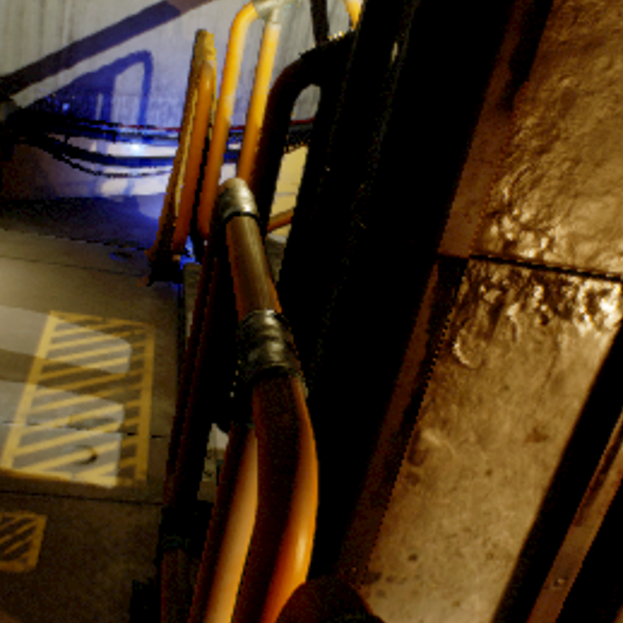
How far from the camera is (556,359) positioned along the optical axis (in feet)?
5.11

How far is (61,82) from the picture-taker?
506 centimetres

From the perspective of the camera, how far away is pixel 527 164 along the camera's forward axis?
1357mm

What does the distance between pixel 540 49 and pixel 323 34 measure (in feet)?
18.2

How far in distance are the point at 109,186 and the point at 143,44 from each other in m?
1.06

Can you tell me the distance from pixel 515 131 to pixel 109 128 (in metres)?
4.63

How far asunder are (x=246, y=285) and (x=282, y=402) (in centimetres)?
41

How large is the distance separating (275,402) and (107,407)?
2.37m

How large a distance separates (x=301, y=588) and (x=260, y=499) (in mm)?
163

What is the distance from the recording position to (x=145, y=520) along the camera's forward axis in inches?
108

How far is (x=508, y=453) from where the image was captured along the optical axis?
1.65 meters

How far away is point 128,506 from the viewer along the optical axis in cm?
280

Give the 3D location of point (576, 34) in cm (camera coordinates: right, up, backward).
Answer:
(44, 46, -127)

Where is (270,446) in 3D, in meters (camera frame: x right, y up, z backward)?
(-0.06, -0.18, -1.03)

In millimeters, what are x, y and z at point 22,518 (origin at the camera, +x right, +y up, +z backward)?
(-983, -699, -2626)

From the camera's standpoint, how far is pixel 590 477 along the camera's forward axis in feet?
5.37

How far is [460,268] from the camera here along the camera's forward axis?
4.47 ft

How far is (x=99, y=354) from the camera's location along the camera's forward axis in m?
3.67
